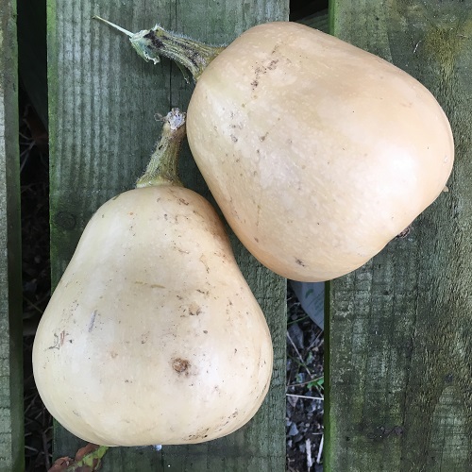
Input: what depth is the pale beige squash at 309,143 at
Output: Approximately 36.4 centimeters.
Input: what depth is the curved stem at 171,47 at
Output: Approximately 40.6 centimeters.
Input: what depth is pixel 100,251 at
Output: Approximately 38.5 centimeters.
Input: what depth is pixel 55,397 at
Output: Approximately 37.7 centimeters.
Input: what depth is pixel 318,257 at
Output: Approximately 38.0 centimeters.
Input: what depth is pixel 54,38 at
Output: Approximately 43.0 centimeters.
